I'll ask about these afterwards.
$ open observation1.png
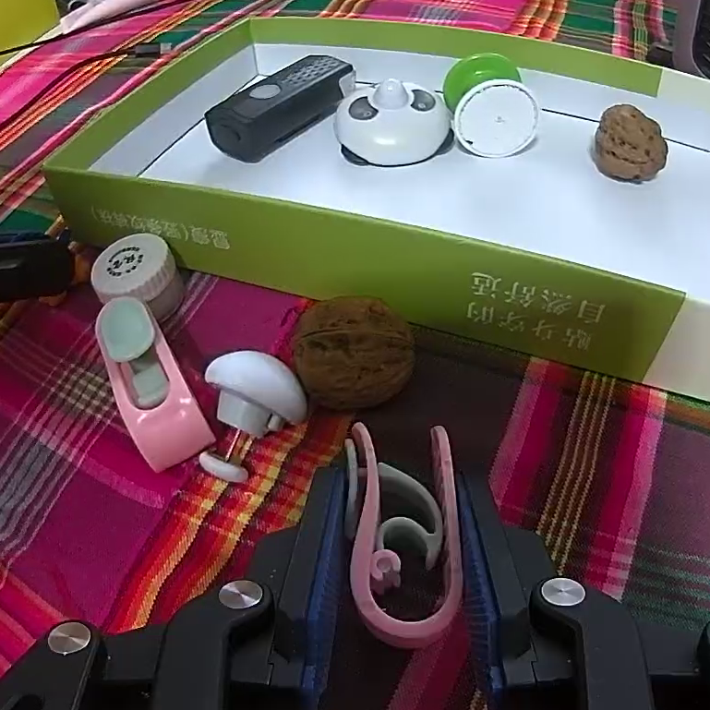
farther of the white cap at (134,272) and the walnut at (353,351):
The white cap.
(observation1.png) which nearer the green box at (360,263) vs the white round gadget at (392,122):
The green box.
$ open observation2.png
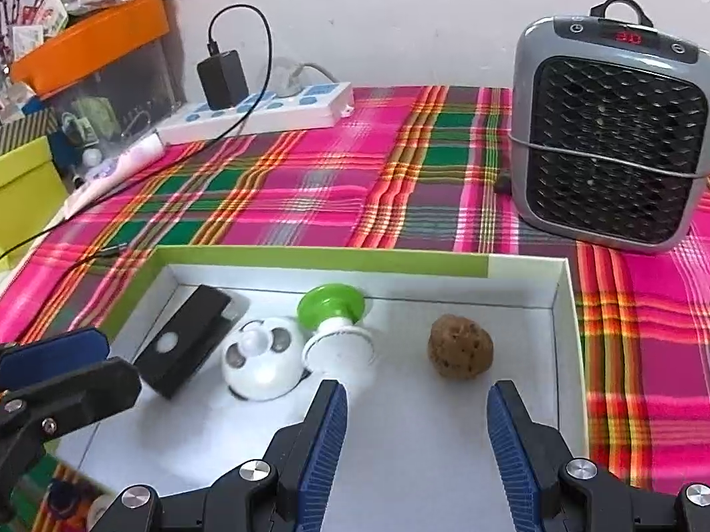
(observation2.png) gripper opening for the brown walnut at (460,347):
1.1 in.
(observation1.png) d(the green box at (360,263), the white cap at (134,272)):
2.7 in.
